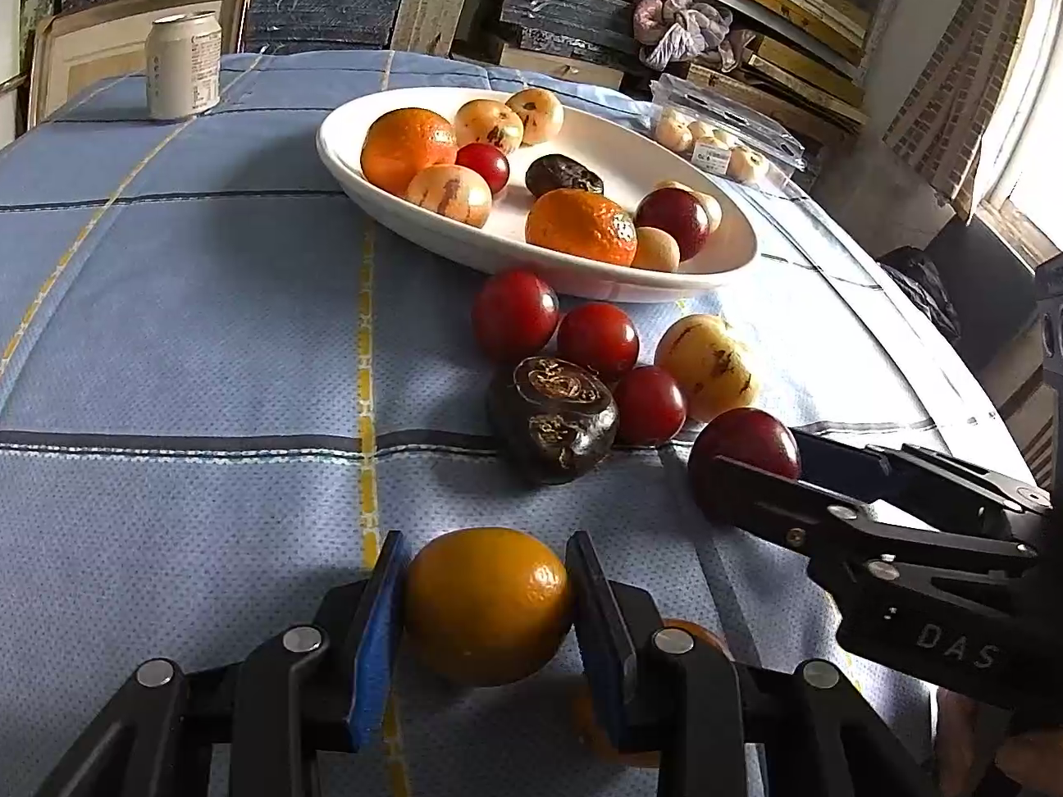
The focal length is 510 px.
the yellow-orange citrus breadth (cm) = 4
